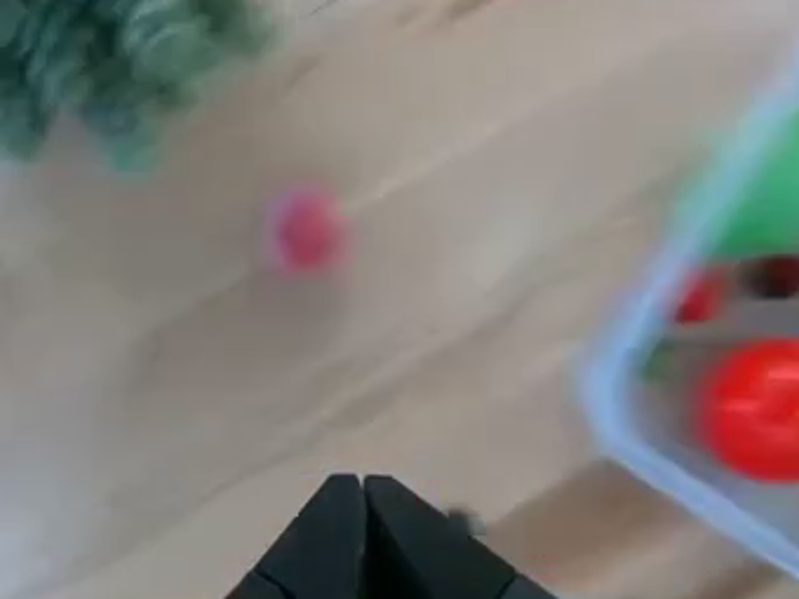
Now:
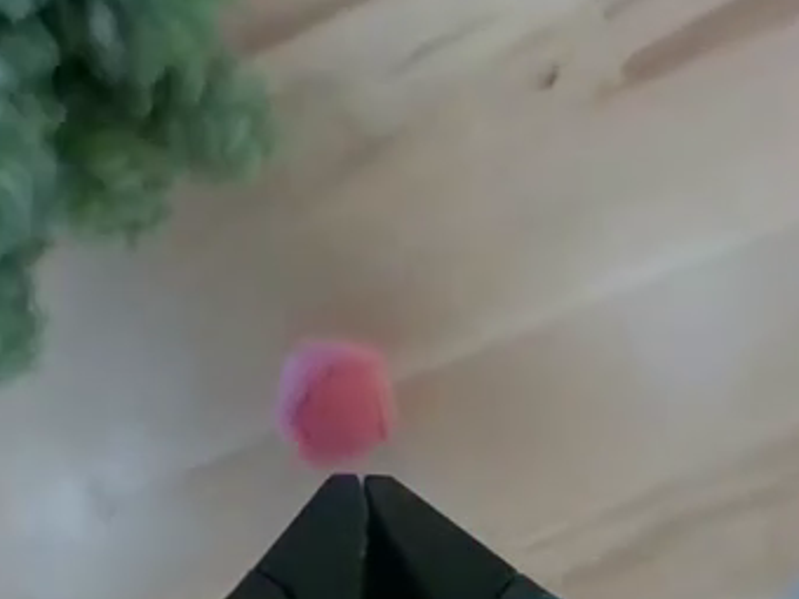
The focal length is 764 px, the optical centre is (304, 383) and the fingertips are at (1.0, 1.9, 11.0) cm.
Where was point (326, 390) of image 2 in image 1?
[303, 216]
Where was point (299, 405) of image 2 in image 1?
[285, 231]
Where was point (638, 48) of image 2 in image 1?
out of view
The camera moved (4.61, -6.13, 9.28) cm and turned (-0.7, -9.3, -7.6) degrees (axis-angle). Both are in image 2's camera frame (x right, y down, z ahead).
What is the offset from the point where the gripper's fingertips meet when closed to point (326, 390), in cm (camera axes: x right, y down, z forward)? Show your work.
In image 1: (303, 216)
Lens distortion: small
Without the rotation = (303, 216) rotated by (0.7, 9.3, 7.6) degrees = (451, 213)
Parallax in y = 213 - 390 = -177 px
Pixels from centre = 213 - 383 = -170 px
Depth = (focal length * move down - pixels from centre * move ahead) / parallax = (764 * (-6.13) - (-170) * 9.28) / (-177) = (-4683.32 - (-1577.6)) / (-177) = -3105.72 / (-177) = 17.5 cm
Right of the camera = (x - centre x) * depth / focal length = (326 - 304) * 17.5 / 764 = 0.5 cm
Down from the camera = (y - centre y) * depth / focal length = (390 - 383) * 17.5 / 764 = 0.2 cm
From the fingertips = (right, down, depth) - fingertips = (0.5, 0.2, 17.5) - (1.0, 1.9, 11.0) = (-0.5, -1.7, 6.5) cm
Between the fingers? no
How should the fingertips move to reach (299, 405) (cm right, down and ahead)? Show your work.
In image 1: (285, 231)
Lens distortion: small
Without the rotation = (285, 231) rotated by (0.7, 9.3, 7.6) degrees = (431, 227)
Parallax in y = 227 - 405 = -178 px
Pixels from centre = 227 - 383 = -156 px
Depth = (focal length * move down - pixels from centre * move ahead) / parallax = (764 * (-6.13) - (-156) * 9.28) / (-178) = (-4683.32 - (-1447.68)) / (-178) = -3235.64 / (-178) = 18.2 cm
Right of the camera = (x - centre x) * depth / focal length = (299 - 304) * 18.2 / 764 = -0.1 cm
Down from the camera = (y - centre y) * depth / focal length = (405 - 383) * 18.2 / 764 = 0.5 cm
From the fingertips = (right, down, depth) - fingertips = (-0.1, 0.5, 18.2) - (1.0, 1.9, 11.0) = (-1.1, -1.4, 7.2) cm
Between the fingers? no
